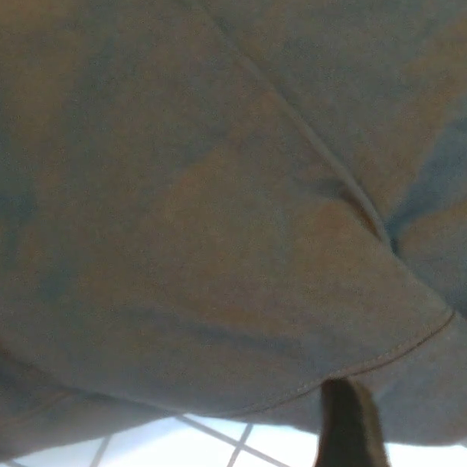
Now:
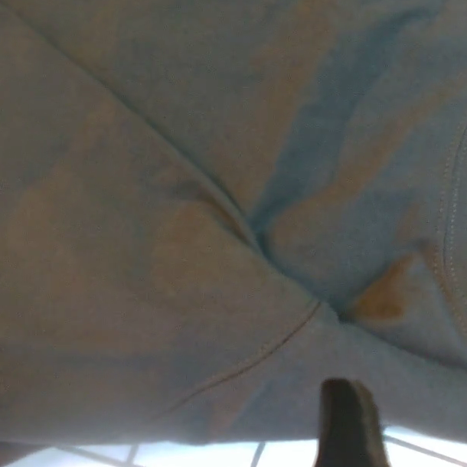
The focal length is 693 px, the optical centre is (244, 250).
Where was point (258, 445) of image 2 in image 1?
hidden
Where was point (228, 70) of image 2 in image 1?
[385, 79]
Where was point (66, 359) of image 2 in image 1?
[206, 333]
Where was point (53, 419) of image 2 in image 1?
[191, 389]
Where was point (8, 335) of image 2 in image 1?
[155, 304]
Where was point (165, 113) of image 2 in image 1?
[322, 113]
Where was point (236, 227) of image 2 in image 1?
[375, 230]
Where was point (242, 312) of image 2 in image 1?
[379, 311]
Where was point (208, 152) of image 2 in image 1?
[357, 155]
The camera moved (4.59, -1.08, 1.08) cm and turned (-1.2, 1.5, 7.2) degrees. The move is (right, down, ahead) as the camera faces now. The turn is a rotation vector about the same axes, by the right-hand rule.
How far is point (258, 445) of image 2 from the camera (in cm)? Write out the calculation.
Match in image 1: hidden, so can't triangulate
Depth by eye ≈ 27.4 cm
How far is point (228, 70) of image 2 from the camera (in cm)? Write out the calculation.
Match in image 1: (385, 79)
Lens distortion: small
Without the rotation = (385, 79) rotated by (1.2, -1.5, -7.2) degrees = (344, 49)
Shift in x = 344 - 228 = 116 px
Pixels from centre = 344 - 244 = 100 px
Depth = (focal length × move right - pixels from centre × move ahead) / shift = (693 × 4.59 - 100 × 1.08) / 116 = (3180.87 - 108) / 116 = 3072.87 / 116 = 26.5 cm
